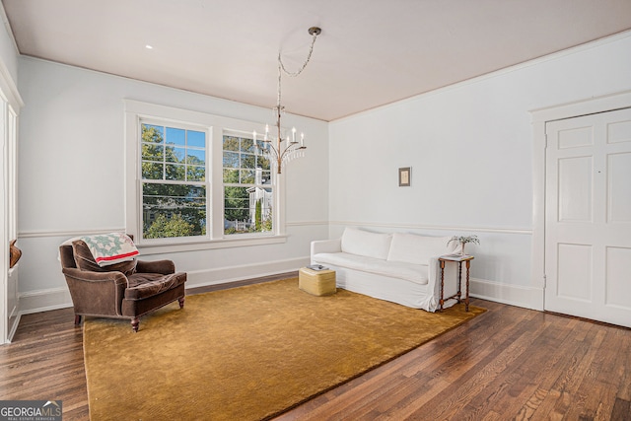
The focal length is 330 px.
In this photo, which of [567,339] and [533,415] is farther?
[567,339]

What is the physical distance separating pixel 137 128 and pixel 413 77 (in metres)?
3.68

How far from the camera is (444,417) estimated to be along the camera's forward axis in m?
1.87

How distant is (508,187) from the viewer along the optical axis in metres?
4.00

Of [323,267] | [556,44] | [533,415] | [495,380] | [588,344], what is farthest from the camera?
[323,267]

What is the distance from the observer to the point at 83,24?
3.00 meters

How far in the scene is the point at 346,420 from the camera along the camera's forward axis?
184cm

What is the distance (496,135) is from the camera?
4102 mm

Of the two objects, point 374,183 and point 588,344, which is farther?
point 374,183

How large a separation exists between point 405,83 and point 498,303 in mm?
3063

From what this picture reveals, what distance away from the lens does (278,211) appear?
5.76 metres

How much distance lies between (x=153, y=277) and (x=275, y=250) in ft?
7.59

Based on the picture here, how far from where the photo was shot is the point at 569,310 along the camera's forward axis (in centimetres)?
353

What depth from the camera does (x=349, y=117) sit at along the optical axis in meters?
6.05

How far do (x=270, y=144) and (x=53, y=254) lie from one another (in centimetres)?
334

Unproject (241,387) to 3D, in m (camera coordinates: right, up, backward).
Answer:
(-0.49, -1.17, -2.16)

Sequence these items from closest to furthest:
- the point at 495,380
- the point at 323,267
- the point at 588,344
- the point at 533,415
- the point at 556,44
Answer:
1. the point at 533,415
2. the point at 495,380
3. the point at 588,344
4. the point at 556,44
5. the point at 323,267

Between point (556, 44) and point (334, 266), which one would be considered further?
point (334, 266)

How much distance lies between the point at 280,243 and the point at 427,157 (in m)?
2.80

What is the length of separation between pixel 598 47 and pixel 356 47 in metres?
2.45

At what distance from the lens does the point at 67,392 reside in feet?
6.95

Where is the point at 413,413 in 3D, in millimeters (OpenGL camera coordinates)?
(570, -1180, -1908)

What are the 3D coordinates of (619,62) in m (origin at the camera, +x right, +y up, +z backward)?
(2.98, 1.45, -3.22)
